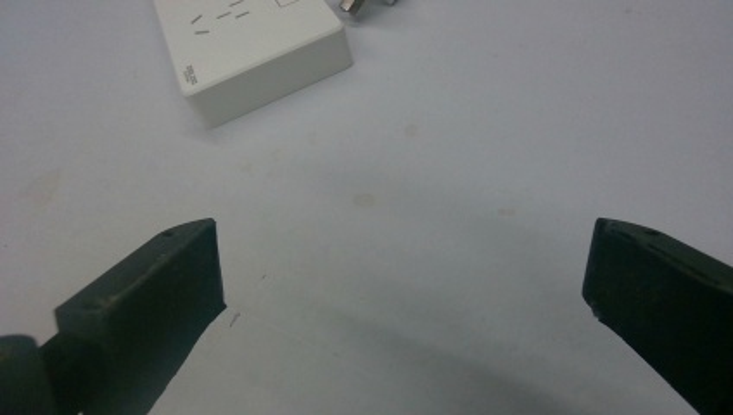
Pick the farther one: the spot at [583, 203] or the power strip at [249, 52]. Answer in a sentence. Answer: Comparing how far the spot at [583, 203] and the power strip at [249, 52] are from the camera, the farther is the power strip at [249, 52].
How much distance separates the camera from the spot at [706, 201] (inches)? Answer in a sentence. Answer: From the viewpoint of this photo, the spot at [706, 201] is 5.5 in away.
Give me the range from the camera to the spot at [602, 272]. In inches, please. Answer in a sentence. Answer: The distance between the lens and the spot at [602, 272] is 3.4 in.
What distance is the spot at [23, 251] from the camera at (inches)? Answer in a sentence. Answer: The scene depth at the spot at [23, 251] is 6.9 in.
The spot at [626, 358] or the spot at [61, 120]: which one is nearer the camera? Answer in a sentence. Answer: Checking the spot at [626, 358] against the spot at [61, 120], the one with less depth is the spot at [626, 358].
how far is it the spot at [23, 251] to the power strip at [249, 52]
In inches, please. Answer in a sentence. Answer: The 3D distance between the spot at [23, 251] and the power strip at [249, 52] comes to 5.6 in.
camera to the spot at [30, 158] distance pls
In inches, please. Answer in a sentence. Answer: Along the camera's viewing axis, the spot at [30, 158] is 8.1 in out.
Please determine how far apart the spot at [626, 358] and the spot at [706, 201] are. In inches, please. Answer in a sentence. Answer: The distance from the spot at [626, 358] to the spot at [706, 201] is 2.8 in.
